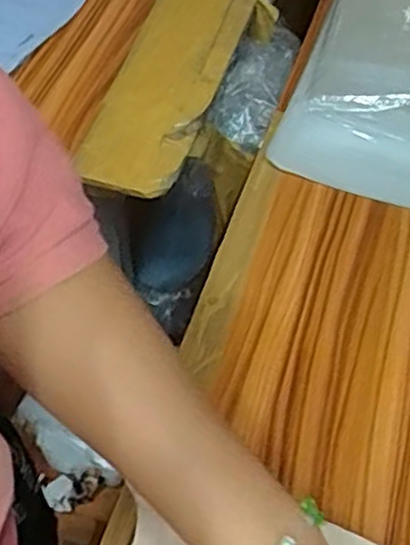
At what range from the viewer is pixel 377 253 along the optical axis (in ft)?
1.84

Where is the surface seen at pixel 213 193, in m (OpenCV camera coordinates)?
(0.009, -0.083, 0.722)

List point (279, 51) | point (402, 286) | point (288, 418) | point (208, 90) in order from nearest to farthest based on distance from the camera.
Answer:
1. point (288, 418)
2. point (402, 286)
3. point (208, 90)
4. point (279, 51)

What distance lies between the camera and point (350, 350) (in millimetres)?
515

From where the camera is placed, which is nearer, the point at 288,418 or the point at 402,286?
the point at 288,418

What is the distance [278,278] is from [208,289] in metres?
0.06

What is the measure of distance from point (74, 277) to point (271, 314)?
237 mm

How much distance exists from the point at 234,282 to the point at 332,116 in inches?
7.66

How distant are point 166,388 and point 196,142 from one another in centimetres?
36.0

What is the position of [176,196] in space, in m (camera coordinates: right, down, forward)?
(-0.031, -0.083, 0.757)

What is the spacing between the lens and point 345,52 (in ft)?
2.25

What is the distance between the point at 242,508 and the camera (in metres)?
0.31

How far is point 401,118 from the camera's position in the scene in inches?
24.19

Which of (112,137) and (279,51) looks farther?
(279,51)

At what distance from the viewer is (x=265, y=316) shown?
0.53 meters

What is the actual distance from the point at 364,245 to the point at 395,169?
0.354 ft

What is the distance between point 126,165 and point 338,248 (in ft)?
0.66

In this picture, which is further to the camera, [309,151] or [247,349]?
[309,151]

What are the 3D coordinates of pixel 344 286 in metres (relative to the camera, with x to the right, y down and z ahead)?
(0.110, 0.011, 0.547)

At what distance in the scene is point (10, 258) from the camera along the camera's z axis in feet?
1.02

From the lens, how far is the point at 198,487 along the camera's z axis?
311mm

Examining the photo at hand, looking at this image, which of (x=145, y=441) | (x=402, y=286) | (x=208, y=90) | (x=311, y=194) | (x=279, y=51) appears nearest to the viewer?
(x=145, y=441)

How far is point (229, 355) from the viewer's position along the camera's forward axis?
0.51 m
